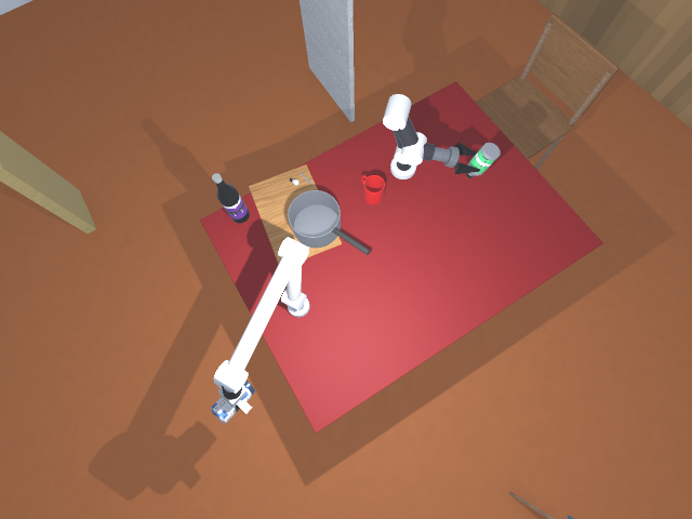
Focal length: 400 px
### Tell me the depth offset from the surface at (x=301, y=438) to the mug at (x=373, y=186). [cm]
That's about -45 cm.

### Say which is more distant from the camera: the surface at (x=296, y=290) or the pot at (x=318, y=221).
The pot at (x=318, y=221) is further away.

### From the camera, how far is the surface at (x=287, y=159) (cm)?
269 cm, roughly.

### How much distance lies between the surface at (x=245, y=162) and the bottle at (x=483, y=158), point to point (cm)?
Approximately 172 cm.

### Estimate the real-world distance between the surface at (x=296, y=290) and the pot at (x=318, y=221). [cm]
Approximately 42 cm.

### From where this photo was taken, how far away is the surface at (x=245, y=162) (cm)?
Close to 269 cm.

